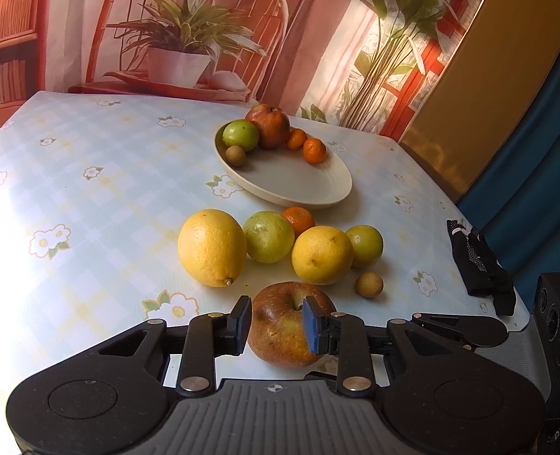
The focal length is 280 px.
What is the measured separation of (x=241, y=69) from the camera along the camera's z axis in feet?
1.793

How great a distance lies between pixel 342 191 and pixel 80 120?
1.325ft

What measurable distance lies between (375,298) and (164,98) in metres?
0.469

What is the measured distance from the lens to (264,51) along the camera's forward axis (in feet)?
1.730

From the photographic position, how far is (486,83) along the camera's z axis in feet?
1.952

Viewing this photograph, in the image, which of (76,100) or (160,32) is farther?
(160,32)

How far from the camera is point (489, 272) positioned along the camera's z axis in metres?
0.368

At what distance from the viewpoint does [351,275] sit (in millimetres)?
292

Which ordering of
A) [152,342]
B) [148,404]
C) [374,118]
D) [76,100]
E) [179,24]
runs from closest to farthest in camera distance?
[148,404] → [152,342] → [76,100] → [179,24] → [374,118]

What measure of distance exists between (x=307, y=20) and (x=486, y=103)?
0.624m

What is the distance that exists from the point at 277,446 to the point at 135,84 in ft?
2.188

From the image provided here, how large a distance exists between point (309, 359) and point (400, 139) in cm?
88.0

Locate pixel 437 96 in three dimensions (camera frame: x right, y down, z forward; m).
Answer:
(0.502, -0.423, 0.703)

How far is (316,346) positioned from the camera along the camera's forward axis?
0.108 meters

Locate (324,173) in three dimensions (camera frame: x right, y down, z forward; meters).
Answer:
(0.068, -0.082, 0.414)

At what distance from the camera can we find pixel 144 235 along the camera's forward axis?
0.769 feet

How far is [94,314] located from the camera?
0.555 ft

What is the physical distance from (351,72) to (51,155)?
0.682 meters

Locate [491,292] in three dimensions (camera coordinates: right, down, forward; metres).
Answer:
(0.357, 0.106, 0.353)

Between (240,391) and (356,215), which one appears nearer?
(240,391)

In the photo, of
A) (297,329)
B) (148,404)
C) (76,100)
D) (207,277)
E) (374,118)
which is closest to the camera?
(148,404)

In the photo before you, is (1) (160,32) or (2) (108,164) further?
(1) (160,32)

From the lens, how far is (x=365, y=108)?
2.362ft
